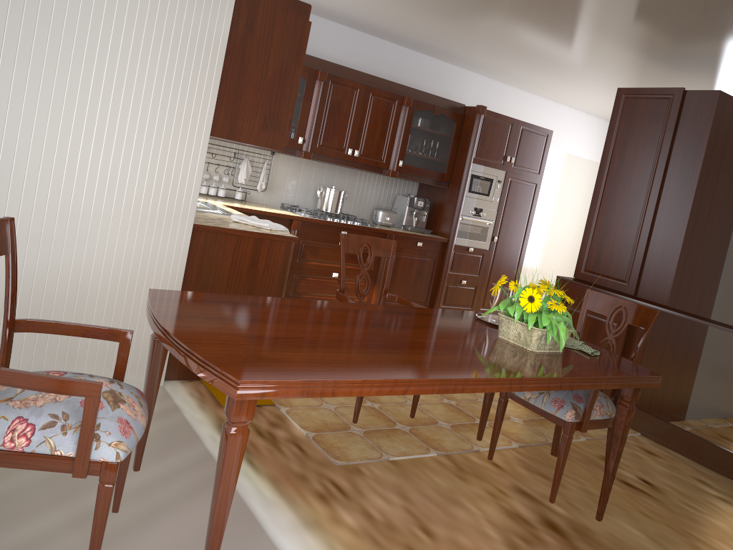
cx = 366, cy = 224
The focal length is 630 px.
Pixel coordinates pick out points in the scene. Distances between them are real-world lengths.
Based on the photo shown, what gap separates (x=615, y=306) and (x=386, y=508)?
1.23 metres

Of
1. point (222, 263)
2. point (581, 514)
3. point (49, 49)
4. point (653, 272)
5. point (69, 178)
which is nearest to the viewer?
point (49, 49)

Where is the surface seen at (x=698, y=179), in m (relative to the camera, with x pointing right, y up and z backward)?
(2.09, 0.28, -3.99)

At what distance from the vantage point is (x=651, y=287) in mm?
4147

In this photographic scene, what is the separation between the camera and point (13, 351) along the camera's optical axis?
2.34m

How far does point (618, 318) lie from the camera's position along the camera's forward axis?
4101mm

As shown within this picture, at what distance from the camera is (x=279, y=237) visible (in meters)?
3.42

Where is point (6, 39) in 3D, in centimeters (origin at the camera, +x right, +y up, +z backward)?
(-117, 60, -206)

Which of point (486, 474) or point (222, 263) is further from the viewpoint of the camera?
point (222, 263)

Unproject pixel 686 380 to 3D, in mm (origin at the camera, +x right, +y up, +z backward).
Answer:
(2197, -1071, -4339)

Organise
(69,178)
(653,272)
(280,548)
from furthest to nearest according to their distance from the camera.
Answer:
1. (653,272)
2. (69,178)
3. (280,548)

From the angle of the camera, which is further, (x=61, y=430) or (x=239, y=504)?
(x=239, y=504)

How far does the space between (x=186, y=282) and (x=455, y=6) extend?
253 centimetres

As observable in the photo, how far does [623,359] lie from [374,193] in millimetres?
3795

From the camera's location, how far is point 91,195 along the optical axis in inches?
98.7

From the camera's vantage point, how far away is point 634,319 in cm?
254

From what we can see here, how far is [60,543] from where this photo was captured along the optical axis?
6.06 ft

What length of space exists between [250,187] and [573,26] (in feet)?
9.01

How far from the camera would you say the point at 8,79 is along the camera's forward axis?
2.09m

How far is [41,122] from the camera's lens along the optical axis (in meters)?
2.24

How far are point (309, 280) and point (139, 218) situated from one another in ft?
7.81

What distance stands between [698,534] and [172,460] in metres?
2.26
